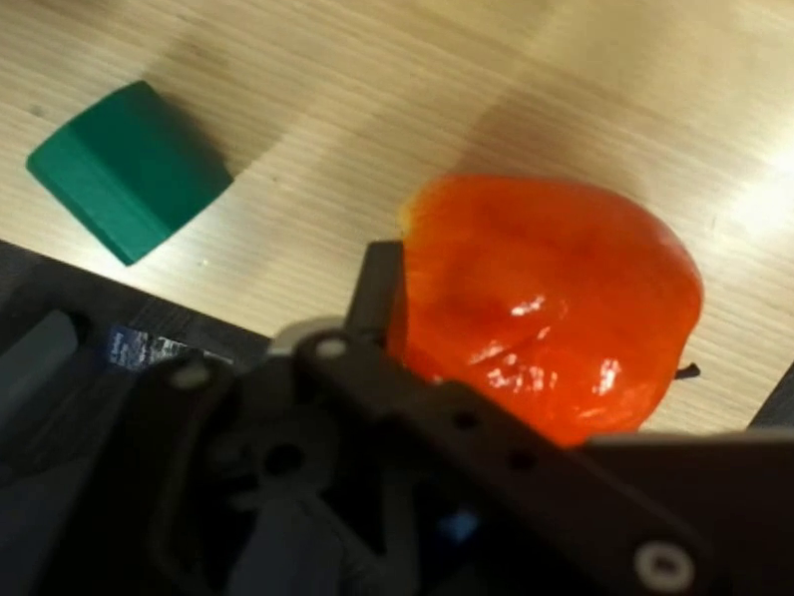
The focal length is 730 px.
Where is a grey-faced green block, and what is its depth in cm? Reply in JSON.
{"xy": [129, 168], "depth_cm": 20.8}
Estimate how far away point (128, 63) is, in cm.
23.6
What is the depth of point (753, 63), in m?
0.23
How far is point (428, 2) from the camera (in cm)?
22.6
